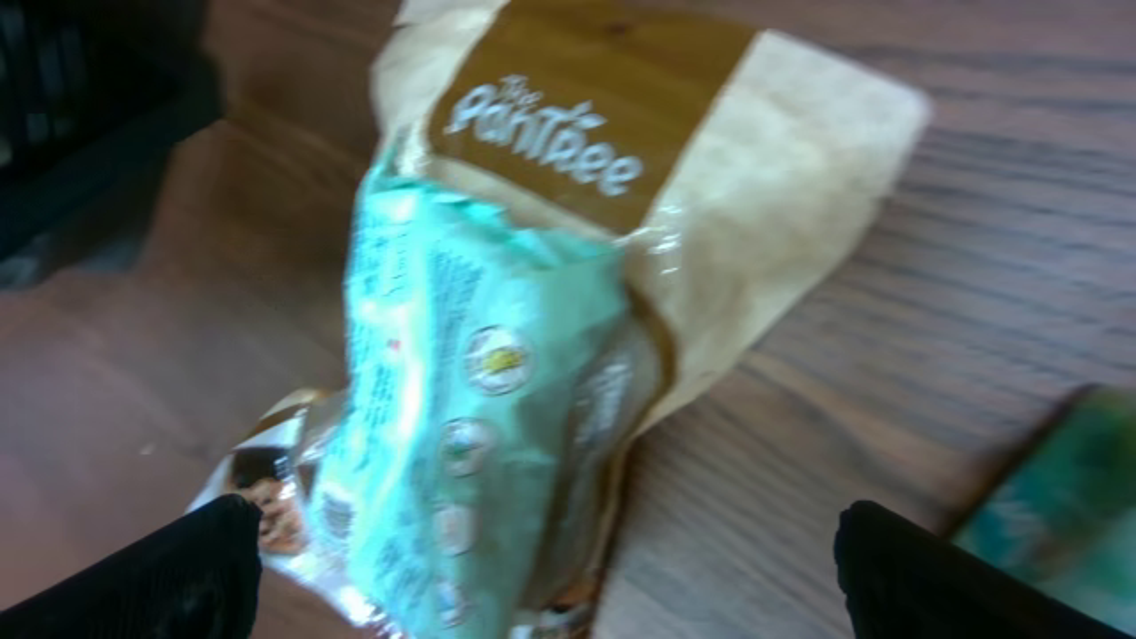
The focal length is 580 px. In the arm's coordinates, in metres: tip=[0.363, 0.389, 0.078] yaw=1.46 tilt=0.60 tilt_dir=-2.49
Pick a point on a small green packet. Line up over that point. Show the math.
Small green packet: pixel (1051, 529)
Going straight down, the gripper lands at: (685, 434)
Gap right in the picture ≈ 0.079 m
Gap up in the picture ≈ -0.005 m
Picture right, in the arm's axes = (cos(yaw), sin(yaw)) = (cos(1.46), sin(1.46)) = (0.111, 0.994)
Picture up, in the arm's axes = (-sin(yaw), cos(yaw)) = (-0.994, 0.111)
Move = gap right × picture right + gap up × picture up = 0.079 × (0.111, 0.994) + (-0.005) × (-0.994, 0.111) = (0.014, 0.078) m
New position = tip + move = (0.363, 0.389) + (0.014, 0.078) = (0.377, 0.467) m
Distance to move = √(0.014² + 0.078²) = 0.079 m
Lined up to begin with (within 0.02 m)? 0.079 ≥ 0.02, so no
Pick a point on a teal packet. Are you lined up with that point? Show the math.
Teal packet: pixel (487, 300)
Going straight down, the gripper lands at: (685, 434)
Gap right in the picture ≈ -0.016 m
Gap up in the picture ≈ 0.038 m
Picture right, in the arm's axes = (cos(yaw), sin(yaw)) = (cos(1.46), sin(1.46)) = (0.111, 0.994)
Picture up, in the arm's axes = (-sin(yaw), cos(yaw)) = (-0.994, 0.111)
Move = gap right × picture right + gap up × picture up = -0.016 × (0.111, 0.994) + 0.038 × (-0.994, 0.111) = (-0.040, -0.012) m
New position = tip + move = (0.363, 0.389) + (-0.040, -0.012) = (0.323, 0.377) m
Distance to move = √((-0.040)² + (-0.012)²) = 0.042 m
Lined up (within 0.02 m)? 0.042 ≥ 0.02, so no
